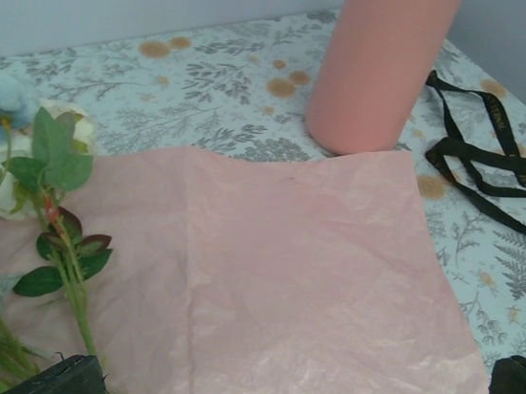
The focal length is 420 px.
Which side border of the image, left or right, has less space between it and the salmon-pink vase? right
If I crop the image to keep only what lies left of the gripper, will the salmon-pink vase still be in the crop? no
